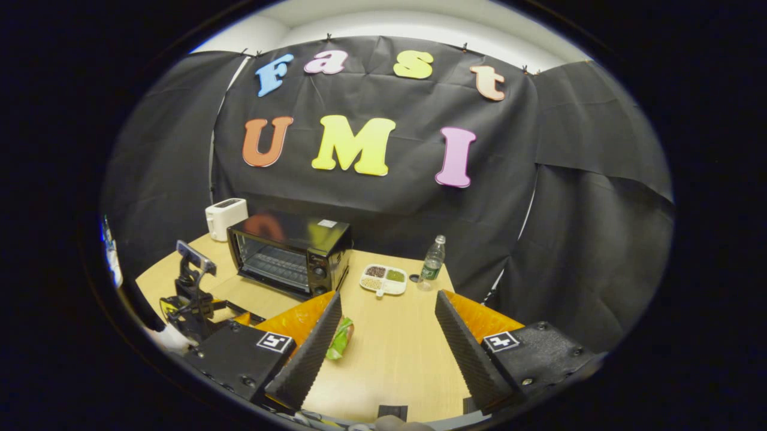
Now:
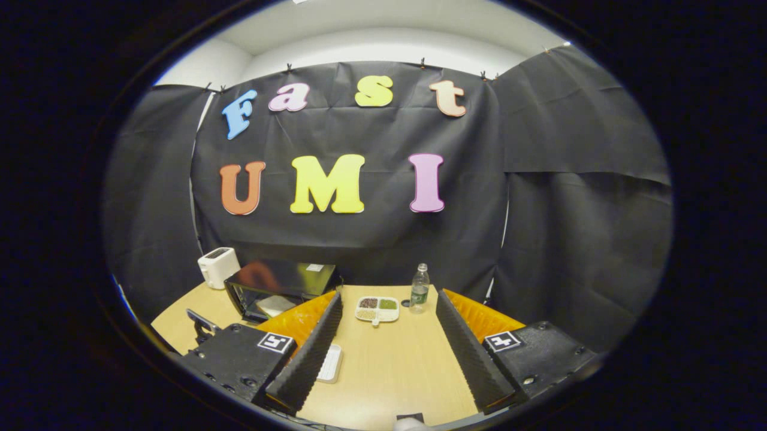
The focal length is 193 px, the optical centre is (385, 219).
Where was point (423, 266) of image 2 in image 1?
[441, 238]
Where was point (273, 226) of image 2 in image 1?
[290, 180]
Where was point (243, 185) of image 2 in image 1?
[267, 138]
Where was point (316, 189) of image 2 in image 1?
[341, 147]
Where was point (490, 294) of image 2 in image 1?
[497, 286]
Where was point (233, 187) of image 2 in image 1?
[256, 140]
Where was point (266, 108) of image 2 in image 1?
[302, 69]
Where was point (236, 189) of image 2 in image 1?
[259, 142]
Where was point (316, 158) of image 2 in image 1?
[345, 118]
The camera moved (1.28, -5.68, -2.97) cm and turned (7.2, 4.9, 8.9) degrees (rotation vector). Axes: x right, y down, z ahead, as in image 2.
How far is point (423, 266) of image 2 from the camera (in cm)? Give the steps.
Same point in image 1: (441, 238)
Lens distortion: too large to triangulate
Depth by eye ~ 59.4 cm
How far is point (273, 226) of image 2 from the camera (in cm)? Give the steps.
Same point in image 1: (290, 180)
Lens distortion: too large to triangulate
Depth by eye ~ 83.7 cm
